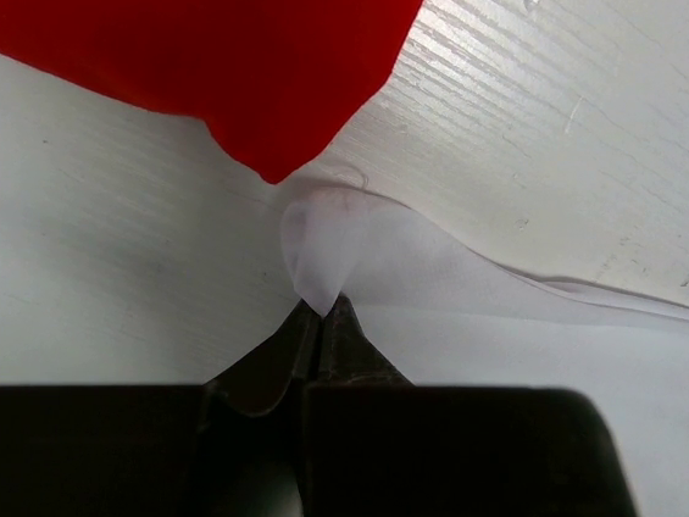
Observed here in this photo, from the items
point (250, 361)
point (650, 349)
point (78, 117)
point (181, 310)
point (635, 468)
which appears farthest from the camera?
point (635, 468)

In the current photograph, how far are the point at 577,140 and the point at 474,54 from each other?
0.134ft

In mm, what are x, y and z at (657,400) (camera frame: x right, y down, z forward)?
(124, 56, 188)

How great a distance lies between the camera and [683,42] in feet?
0.424

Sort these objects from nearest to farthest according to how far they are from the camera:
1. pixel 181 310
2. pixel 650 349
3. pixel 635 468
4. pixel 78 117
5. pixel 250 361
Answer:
pixel 250 361, pixel 78 117, pixel 181 310, pixel 650 349, pixel 635 468

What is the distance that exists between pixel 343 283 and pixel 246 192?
0.133 feet

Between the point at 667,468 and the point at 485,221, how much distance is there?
0.153 meters

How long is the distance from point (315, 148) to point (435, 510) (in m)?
0.085

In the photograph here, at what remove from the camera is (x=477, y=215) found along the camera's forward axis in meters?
0.145

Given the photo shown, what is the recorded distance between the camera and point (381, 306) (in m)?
0.154

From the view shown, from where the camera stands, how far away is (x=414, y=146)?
5.26 inches

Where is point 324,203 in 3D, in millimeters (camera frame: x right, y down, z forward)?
(-6, -16, 137)

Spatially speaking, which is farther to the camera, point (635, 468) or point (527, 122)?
point (635, 468)

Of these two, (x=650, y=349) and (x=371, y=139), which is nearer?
(x=371, y=139)

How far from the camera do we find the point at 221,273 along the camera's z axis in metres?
0.143

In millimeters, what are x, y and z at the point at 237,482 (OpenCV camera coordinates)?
(-11, 24, 51)

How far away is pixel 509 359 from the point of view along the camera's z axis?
0.556ft

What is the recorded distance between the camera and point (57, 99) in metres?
0.118

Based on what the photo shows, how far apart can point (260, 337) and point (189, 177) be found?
0.055 metres

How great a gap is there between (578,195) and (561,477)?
0.133 m

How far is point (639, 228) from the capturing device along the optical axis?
153 mm

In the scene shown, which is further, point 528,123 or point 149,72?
point 528,123

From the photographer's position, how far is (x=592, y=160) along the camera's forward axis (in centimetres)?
14.1
